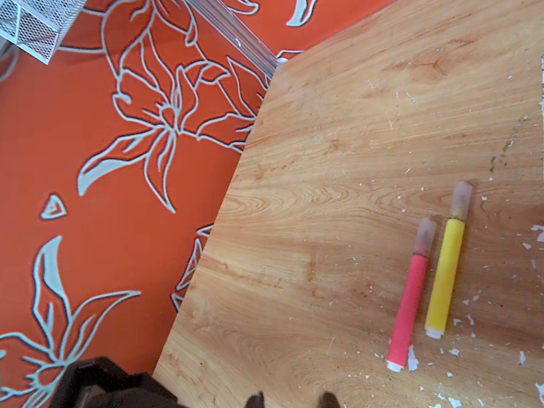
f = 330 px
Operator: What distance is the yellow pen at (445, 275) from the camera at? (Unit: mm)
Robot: 276 mm.
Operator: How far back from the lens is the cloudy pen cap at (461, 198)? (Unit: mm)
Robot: 296 mm.
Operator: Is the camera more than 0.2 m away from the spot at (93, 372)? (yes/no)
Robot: No.
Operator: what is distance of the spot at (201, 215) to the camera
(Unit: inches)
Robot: 28.9 in.
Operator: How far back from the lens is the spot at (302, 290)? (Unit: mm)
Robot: 415 mm.
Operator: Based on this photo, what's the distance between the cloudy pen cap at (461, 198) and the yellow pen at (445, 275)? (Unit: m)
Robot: 0.070 m.
